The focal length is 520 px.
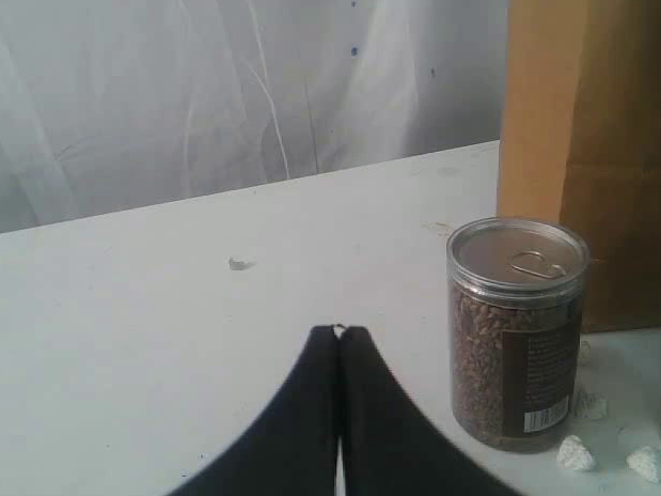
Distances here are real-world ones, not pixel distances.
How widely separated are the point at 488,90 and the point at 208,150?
1.421ft

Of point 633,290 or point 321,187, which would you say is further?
point 321,187

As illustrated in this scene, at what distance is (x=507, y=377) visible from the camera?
28.7 cm

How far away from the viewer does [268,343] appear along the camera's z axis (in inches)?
16.50

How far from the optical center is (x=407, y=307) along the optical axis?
1.441 feet

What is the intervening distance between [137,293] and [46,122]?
0.384m

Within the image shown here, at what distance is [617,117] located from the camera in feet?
0.947

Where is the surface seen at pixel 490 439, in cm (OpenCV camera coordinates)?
(9.2, 10.9, 30.9)

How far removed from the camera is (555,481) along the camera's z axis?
0.287 meters

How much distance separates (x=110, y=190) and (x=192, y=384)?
0.506 meters

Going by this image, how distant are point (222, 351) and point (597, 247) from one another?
279 millimetres

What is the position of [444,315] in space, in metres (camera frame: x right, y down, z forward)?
(0.092, 0.054, 0.425)

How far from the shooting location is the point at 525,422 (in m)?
0.296

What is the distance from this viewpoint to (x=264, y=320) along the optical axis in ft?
1.468

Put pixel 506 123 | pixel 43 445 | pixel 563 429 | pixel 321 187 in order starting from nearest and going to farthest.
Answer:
pixel 563 429, pixel 43 445, pixel 506 123, pixel 321 187

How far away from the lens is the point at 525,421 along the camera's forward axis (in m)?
0.295

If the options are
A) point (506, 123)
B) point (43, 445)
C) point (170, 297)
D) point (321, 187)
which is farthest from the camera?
point (321, 187)

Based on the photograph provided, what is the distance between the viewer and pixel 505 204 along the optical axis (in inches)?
16.57

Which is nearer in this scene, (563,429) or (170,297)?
(563,429)

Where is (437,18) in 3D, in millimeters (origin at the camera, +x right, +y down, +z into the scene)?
(151, -325, 735)

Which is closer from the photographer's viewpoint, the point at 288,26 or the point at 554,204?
the point at 554,204

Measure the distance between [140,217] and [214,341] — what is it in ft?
1.030

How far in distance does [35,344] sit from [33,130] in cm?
41.6
